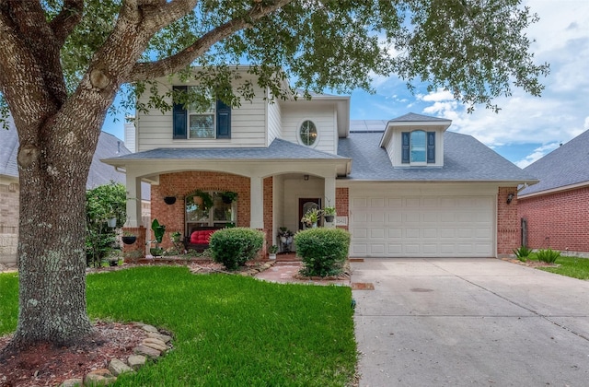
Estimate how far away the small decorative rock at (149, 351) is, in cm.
350.4
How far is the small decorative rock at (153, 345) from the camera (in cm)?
372.1
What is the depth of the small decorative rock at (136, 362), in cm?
327.5
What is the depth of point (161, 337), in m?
3.994
